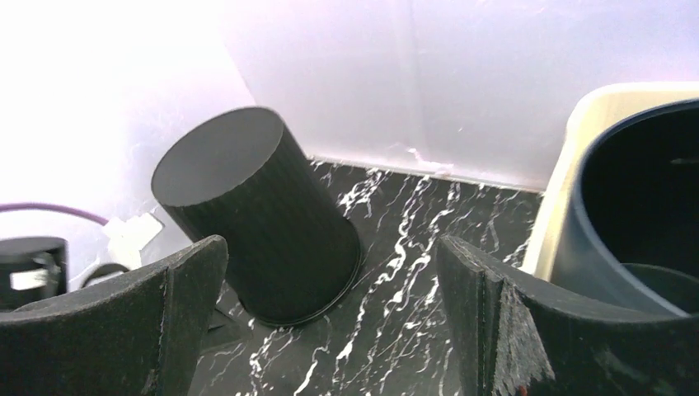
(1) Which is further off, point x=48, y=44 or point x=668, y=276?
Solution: point x=48, y=44
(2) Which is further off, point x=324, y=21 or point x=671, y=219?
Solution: point x=324, y=21
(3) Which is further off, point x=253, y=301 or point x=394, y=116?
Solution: point x=394, y=116
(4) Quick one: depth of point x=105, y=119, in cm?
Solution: 57.0 centimeters
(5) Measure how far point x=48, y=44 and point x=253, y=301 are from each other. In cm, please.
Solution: 46.3 centimeters
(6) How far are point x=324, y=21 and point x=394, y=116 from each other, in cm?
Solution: 20.3 centimeters
